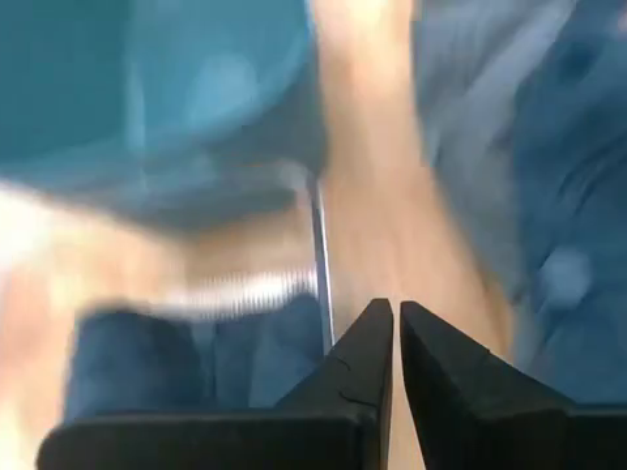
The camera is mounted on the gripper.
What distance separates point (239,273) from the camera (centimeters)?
Around 29 cm
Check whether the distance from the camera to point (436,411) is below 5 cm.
No
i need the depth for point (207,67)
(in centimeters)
Around 36 cm
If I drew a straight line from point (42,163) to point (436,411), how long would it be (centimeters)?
Around 28 cm
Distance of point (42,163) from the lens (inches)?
Around 10 in
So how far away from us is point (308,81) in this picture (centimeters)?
Around 21 cm
